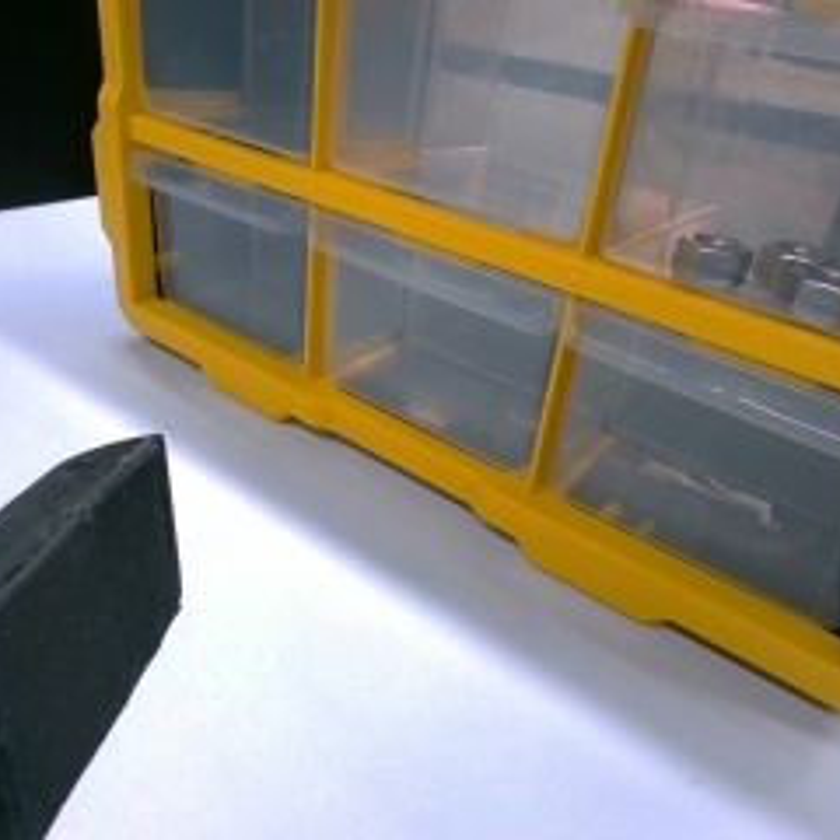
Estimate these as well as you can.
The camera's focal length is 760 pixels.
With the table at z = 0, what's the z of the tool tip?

13.3 cm.

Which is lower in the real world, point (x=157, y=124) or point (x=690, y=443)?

Point (x=690, y=443).

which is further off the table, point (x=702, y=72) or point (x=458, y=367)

Point (x=702, y=72).

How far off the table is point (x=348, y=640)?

0.0 cm.

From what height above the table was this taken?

19.5 cm.

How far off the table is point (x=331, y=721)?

0.0 cm.

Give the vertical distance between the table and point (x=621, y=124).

16.1 cm.

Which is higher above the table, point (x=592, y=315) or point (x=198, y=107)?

Point (x=198, y=107).

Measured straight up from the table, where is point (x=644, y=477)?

4.8 cm.

